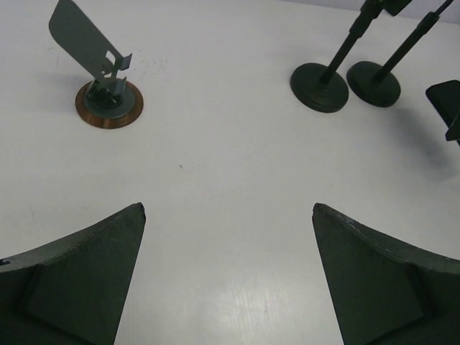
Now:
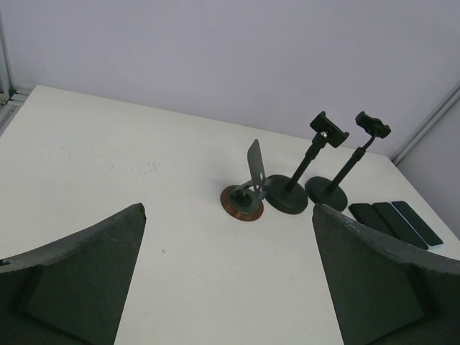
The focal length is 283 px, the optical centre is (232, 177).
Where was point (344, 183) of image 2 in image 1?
[400, 67]
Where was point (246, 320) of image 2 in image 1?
[275, 235]
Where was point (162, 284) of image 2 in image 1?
[181, 202]
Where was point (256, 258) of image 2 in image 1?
[287, 166]
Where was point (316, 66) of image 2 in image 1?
out of view
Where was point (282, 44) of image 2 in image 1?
out of view
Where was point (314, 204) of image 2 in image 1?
[356, 97]
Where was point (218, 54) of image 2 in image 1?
out of view
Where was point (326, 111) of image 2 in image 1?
out of view
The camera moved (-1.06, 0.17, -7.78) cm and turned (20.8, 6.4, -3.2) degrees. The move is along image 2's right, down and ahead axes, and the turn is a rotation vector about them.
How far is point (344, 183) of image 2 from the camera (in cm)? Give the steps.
Same point in image 1: (400, 67)
Lens distortion: small
Without the rotation = (400, 67) rotated by (-20.8, -6.4, 3.2) degrees = (353, 185)
Shift in x = 353 - 344 = 9 px, too small to triangulate
Estimated depth ~ 77.6 cm
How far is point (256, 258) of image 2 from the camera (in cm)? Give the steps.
Same point in image 1: (287, 166)
Lens distortion: small
Without the rotation = (287, 166) rotated by (-20.8, -6.4, 3.2) degrees = (254, 274)
Shift in y = 274 - 258 = 16 px
Pixels from centre = 274 - 177 = 97 px
Depth = (focal length * move down - pixels from centre * move ahead) / shift = (283 * 0.17 - 97 * (-7.78)) / 16 = (48.11 - (-754.66)) / 16 = 802.77 / 16 = 50.2 cm
